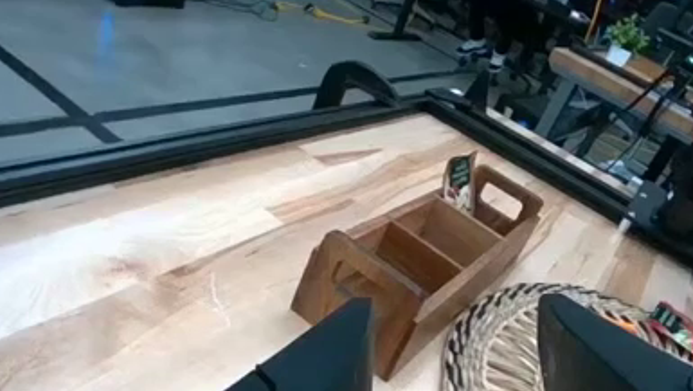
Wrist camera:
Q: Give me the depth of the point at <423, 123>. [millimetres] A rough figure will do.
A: 784 mm from the camera.
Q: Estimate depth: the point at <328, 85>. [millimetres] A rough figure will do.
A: 762 mm or so.
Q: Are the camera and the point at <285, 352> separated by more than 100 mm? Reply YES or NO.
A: NO
